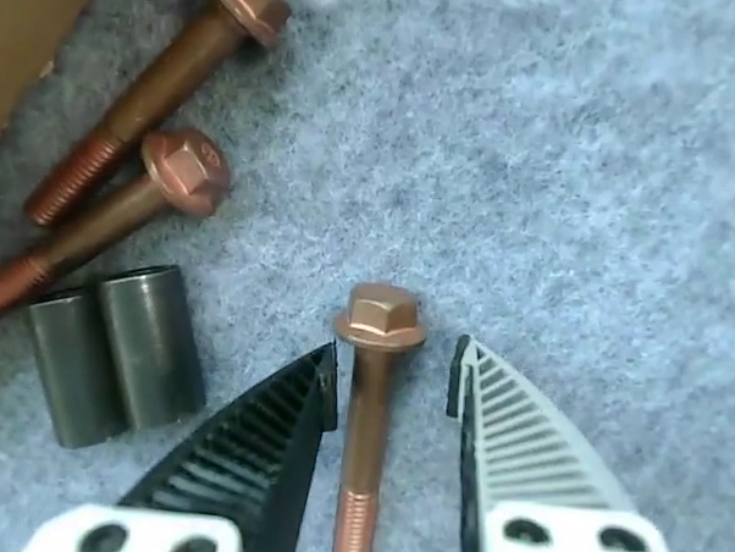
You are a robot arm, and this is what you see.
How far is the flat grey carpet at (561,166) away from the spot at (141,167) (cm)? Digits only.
9.2

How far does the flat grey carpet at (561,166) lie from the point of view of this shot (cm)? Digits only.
11.6

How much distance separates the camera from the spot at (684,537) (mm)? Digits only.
128

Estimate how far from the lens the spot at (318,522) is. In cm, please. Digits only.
13.6

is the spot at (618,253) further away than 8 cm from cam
yes

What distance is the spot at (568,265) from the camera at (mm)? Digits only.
120

